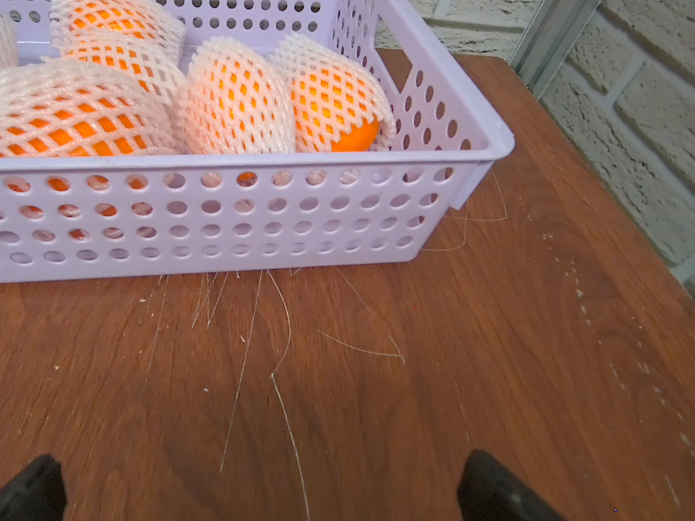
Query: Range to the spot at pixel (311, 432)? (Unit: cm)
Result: About 17.1 cm.
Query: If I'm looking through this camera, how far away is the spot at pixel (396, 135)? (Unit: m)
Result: Its depth is about 0.248 m.
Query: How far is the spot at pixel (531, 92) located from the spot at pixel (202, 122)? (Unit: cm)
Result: That's roughly 31.6 cm.
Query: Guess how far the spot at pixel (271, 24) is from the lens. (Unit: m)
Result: I'd say 0.319 m.
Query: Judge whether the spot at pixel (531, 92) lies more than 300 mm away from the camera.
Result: yes
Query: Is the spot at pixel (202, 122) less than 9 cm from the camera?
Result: no
